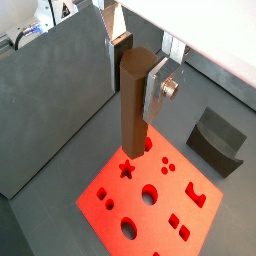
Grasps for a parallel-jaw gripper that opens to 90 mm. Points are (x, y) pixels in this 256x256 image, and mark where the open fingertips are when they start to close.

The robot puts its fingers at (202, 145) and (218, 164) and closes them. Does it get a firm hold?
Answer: No

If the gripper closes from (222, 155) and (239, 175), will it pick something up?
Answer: No

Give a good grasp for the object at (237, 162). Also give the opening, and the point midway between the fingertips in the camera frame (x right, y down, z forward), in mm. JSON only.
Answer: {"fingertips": [[227, 153], [233, 177]], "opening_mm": 47, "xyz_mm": [258, 66, 379]}

